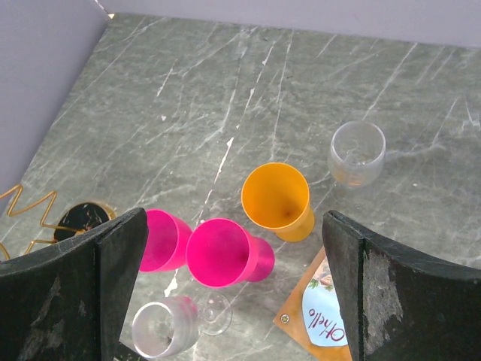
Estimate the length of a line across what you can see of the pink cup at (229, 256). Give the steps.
Real span ≈ 8.5 cm
Edges: (223, 219), (234, 283)
Span in pixels = √((234 − 223)² + (283 − 219)²) = 65 px
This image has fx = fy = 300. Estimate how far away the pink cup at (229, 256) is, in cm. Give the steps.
Depth = focal length × real span / span in pixels = 300 × 8.5 / 65 = 39.2 cm
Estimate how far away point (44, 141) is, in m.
0.748
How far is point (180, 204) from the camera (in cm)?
57.9
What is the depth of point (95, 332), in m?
0.094
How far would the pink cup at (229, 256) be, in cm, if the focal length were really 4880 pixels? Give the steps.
Depth = focal length × real span / span in pixels = 4880 × 8.5 / 65 = 638.2 cm
